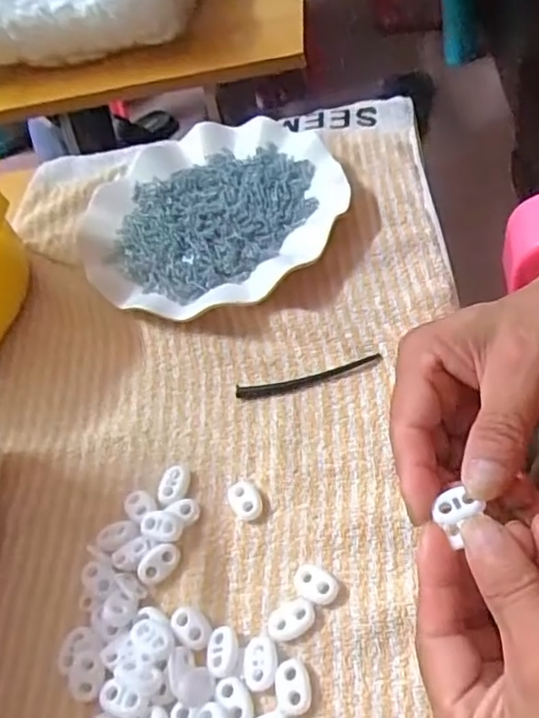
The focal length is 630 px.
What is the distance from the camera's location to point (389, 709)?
0.258 m

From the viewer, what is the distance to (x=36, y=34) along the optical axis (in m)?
0.641

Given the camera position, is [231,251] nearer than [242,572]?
No

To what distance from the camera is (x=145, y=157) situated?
0.502 metres

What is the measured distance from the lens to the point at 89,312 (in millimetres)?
460

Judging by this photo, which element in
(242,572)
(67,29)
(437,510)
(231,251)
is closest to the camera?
(437,510)

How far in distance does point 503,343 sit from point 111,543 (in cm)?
22.1

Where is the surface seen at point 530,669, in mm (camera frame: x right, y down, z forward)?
(87, 103, 192)

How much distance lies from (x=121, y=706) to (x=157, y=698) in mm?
15

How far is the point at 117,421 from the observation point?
38.9cm

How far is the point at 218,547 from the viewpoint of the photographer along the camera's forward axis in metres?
0.325

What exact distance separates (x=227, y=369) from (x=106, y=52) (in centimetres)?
42.9

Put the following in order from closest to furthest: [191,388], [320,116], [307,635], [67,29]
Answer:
[307,635], [191,388], [320,116], [67,29]

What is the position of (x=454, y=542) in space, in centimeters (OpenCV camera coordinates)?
(7.5, 7.4, 24.0)

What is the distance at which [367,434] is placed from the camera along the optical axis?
337 millimetres

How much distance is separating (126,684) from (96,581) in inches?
2.28

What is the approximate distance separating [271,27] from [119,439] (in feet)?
1.666

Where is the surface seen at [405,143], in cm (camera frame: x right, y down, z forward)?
(10.4, -15.9, 46.4)

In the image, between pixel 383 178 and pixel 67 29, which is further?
pixel 67 29

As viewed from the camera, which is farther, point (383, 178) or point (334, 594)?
point (383, 178)

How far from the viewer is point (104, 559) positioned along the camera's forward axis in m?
0.330

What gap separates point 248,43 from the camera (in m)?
0.666

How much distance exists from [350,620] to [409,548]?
0.143 feet
